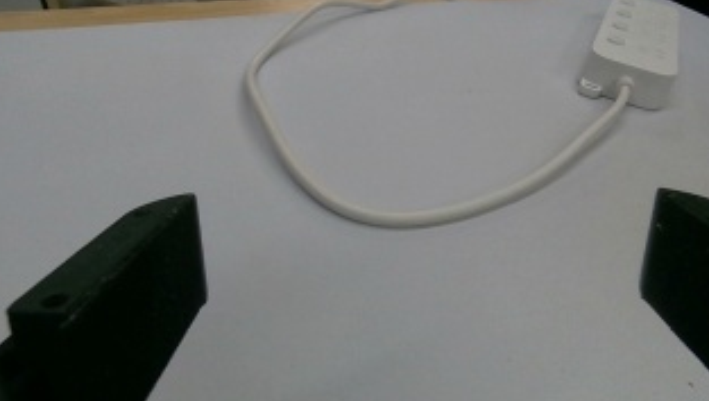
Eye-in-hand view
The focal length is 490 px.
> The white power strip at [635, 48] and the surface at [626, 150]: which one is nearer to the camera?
the surface at [626, 150]
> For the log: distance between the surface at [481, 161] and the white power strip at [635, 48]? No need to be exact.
about 8 in
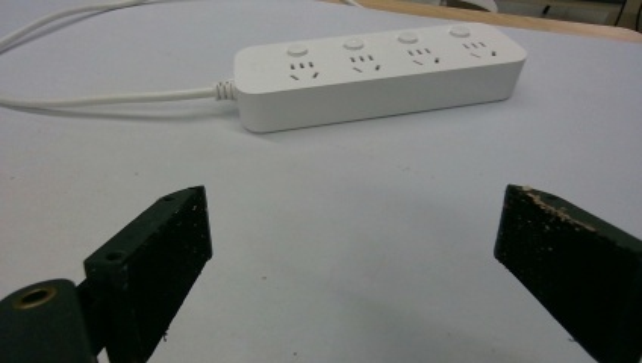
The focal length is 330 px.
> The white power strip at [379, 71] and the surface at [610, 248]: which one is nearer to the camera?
the surface at [610, 248]
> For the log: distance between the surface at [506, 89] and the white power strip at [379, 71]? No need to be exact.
about 4 in
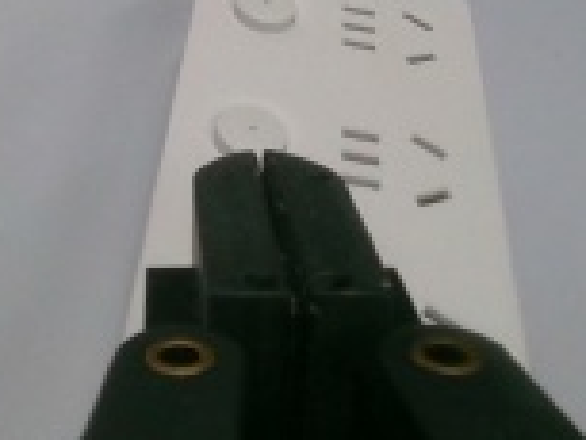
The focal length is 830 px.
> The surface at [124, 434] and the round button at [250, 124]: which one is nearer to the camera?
the surface at [124, 434]
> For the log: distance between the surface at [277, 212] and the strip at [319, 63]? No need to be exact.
about 4 in
